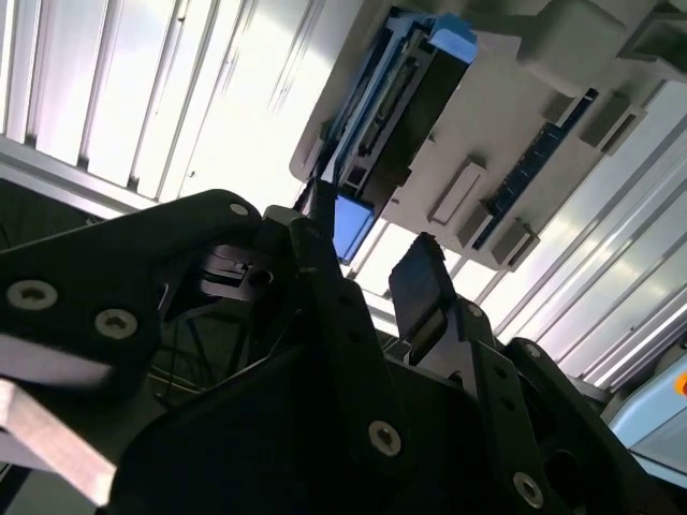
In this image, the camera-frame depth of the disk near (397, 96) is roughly 16.2 cm.
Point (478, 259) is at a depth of 36.9 cm.
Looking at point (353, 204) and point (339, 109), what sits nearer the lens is point (353, 204).
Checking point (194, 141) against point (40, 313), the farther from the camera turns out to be point (194, 141).
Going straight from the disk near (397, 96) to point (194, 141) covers 21.5 cm.
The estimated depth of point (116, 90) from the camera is 30.9 cm.
